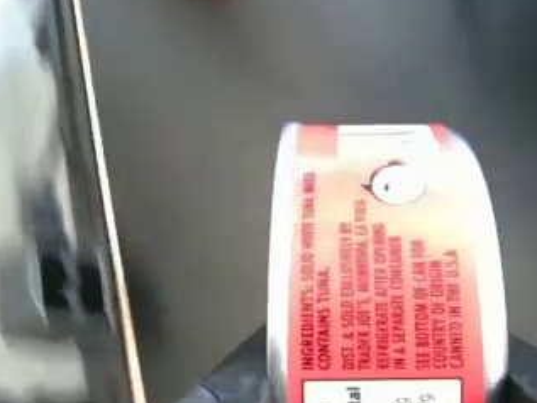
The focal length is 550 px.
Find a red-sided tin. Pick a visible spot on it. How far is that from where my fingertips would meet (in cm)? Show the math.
Where the fingertips would meet: pixel (382, 338), depth ≈ 10.9 cm
Red-sided tin: pixel (385, 283), depth ≈ 8.1 cm
Ahead = object depth − fingertip depth = 8.1 − 10.9 = -2.8 cm
Right of the fingertips ≈ -0.2 cm
Down from the fingertips ≈ -1.3 cm
Total distance = √(ahead² + right² + down²) = √((-2.8)² + (-0.2)² + (-1.3)²) = 3.1 cm
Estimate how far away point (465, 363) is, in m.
0.078
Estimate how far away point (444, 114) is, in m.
0.258
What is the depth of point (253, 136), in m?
0.291
